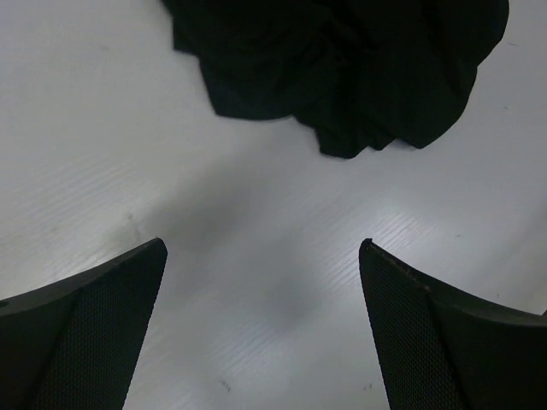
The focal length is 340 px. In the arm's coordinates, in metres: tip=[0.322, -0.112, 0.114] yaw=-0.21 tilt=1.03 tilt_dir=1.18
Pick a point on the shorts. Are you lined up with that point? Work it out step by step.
Shorts: pixel (342, 68)
Going straight down, the gripper lands at: (225, 246)
Error right in the image ≈ 0.079 m
Error up in the image ≈ 0.134 m
Image right, in the arm's axes = (cos(yaw), sin(yaw)) = (cos(-0.21), sin(-0.21)) = (0.978, -0.208)
Image up, in the arm's axes = (-sin(yaw), cos(yaw)) = (0.208, 0.978)
Move = error right × image right + error up × image up = 0.079 × (0.978, -0.208) + 0.134 × (0.208, 0.978) = (0.105, 0.115) m
Goal = tip + move = (0.322, -0.112) + (0.105, 0.115) = (0.427, 0.003) m
Distance to move = √(0.105² + 0.115²) = 0.156 m
Lined up (within 0.02 m)? 0.156 ≥ 0.02, so no
